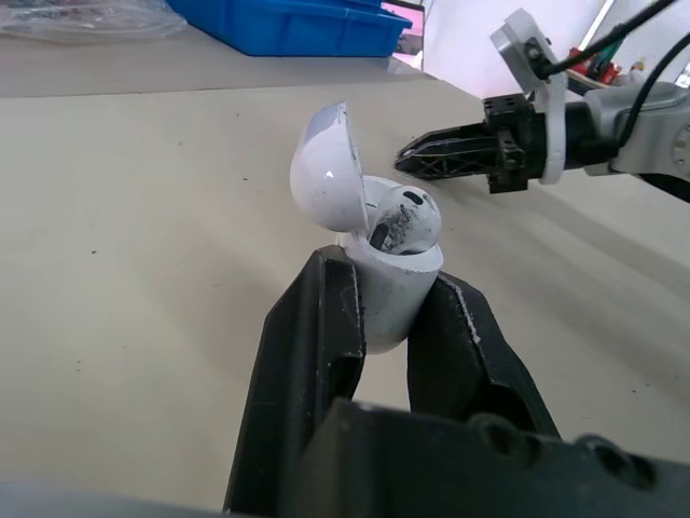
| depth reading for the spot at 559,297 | 24.4cm. |
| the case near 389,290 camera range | 7.8cm. |
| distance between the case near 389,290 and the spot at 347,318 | 1.4cm. |
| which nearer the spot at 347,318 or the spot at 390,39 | The spot at 347,318. |
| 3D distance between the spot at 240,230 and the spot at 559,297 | 18.2cm. |
